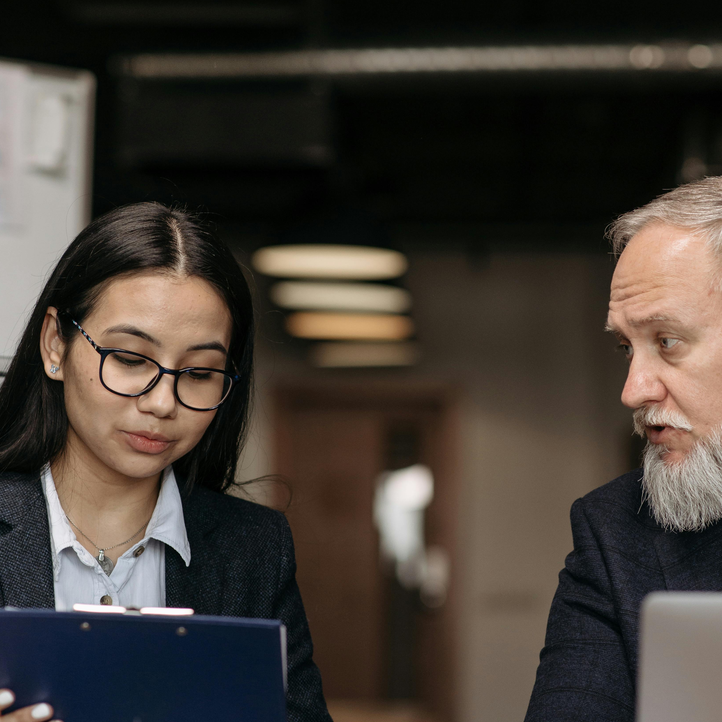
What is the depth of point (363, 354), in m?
8.891
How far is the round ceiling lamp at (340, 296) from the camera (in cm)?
613.7
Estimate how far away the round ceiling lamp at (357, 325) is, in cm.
669.1
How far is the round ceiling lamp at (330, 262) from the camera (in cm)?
551.6
